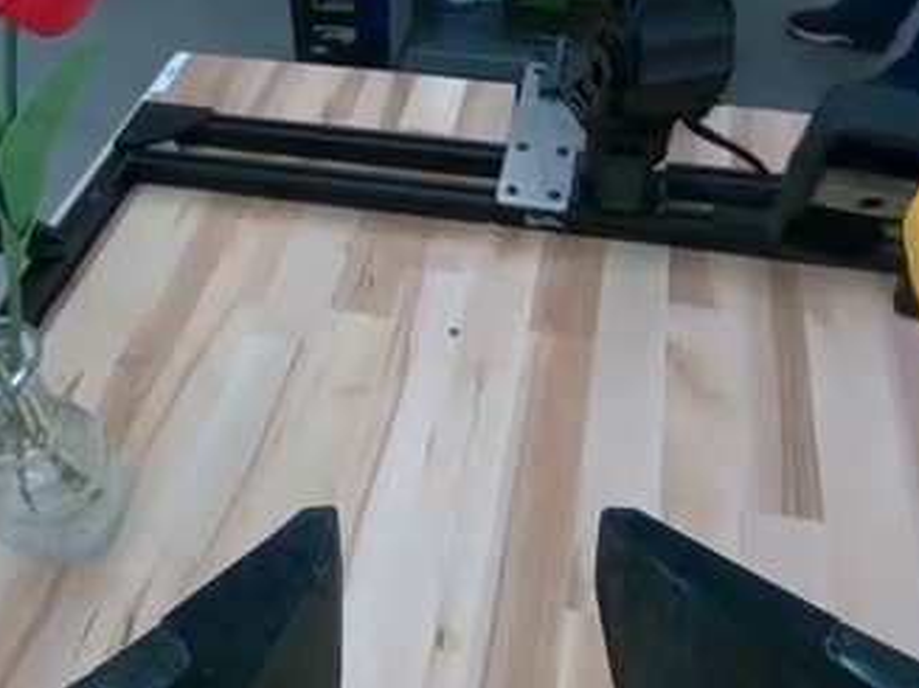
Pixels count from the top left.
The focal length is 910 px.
### If a tag for the gripper must sit beside it facing away from the long leaf at (23, 150), should it go on the gripper's left or right side?
A: right
B: left
A

### Which side of centre would the long leaf at (23, 150) appear on in a copy of this photo wrongly mirrored left-to-right once, left or right?
A: right
B: left
A

